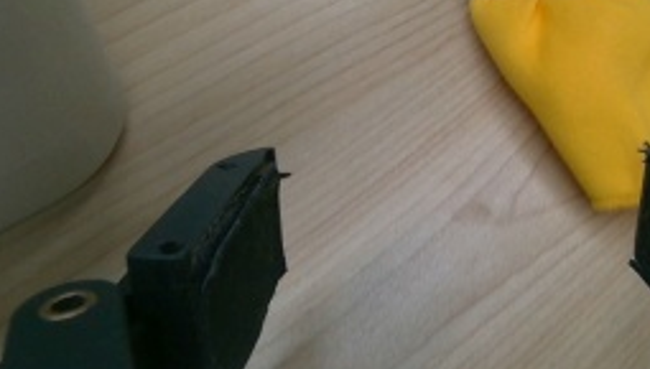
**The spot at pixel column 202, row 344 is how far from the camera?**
72 millimetres, roughly.

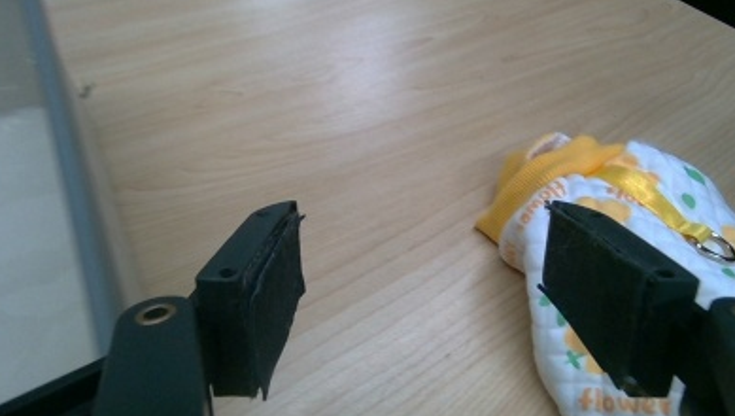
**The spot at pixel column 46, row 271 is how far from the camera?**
202 millimetres, roughly.

